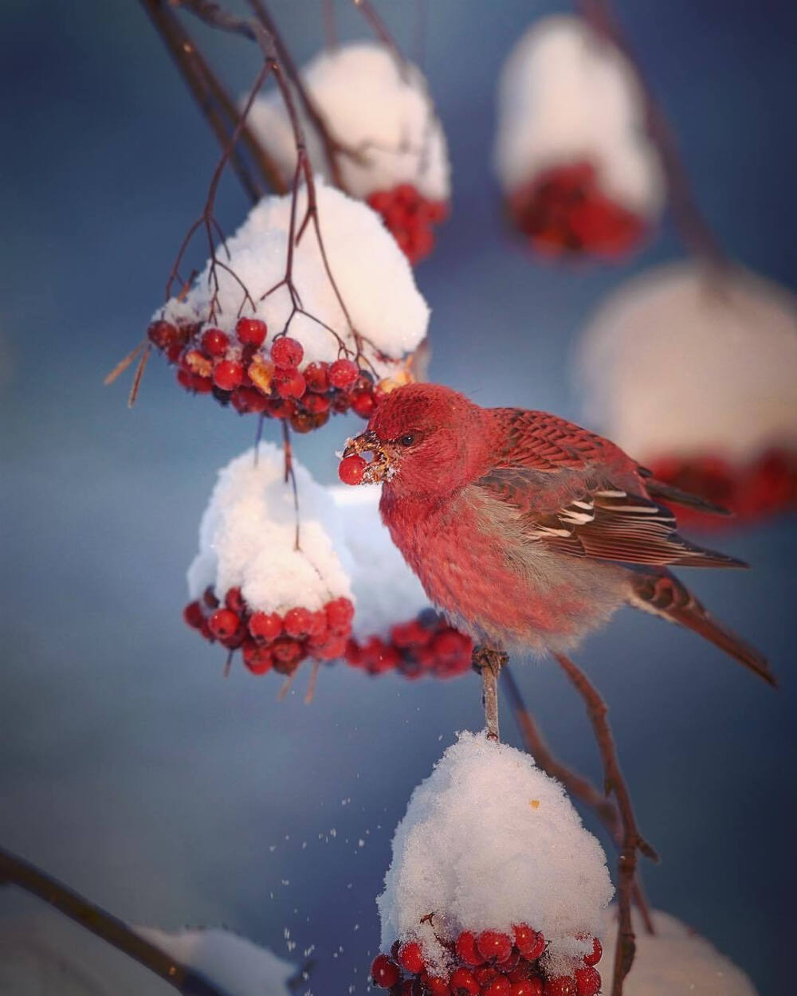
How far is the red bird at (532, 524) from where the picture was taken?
approx. 42 centimeters

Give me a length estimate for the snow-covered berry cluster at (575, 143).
approx. 14 centimeters

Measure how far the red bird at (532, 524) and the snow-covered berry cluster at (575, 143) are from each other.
approx. 29 centimeters

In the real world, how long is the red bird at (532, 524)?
approx. 18 centimeters

